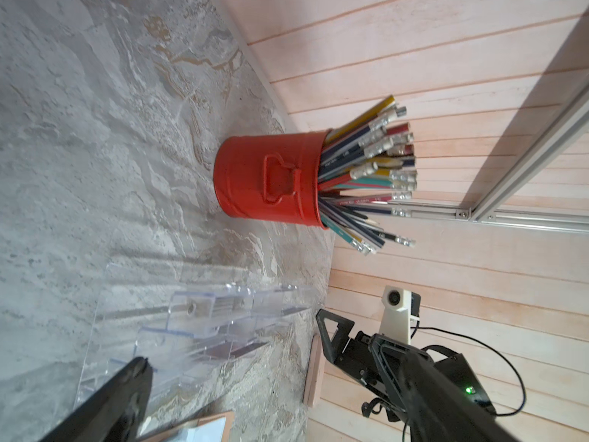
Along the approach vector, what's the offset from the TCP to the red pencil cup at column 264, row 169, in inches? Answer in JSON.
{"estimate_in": 6.7}
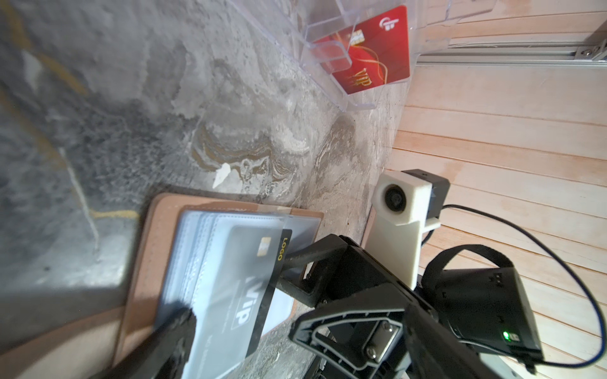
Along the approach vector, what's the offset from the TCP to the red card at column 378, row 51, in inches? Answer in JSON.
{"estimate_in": 4.1}
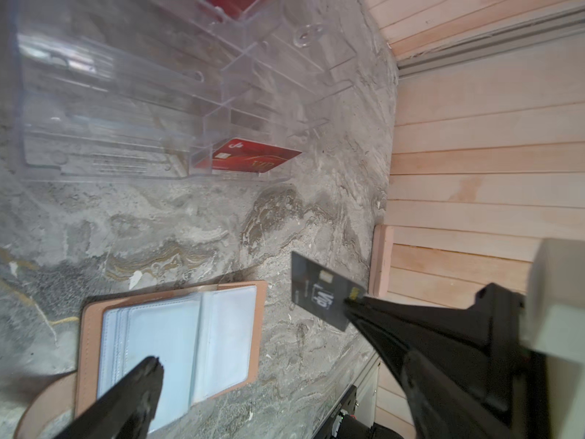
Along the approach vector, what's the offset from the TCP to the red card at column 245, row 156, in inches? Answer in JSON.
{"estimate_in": 5.9}
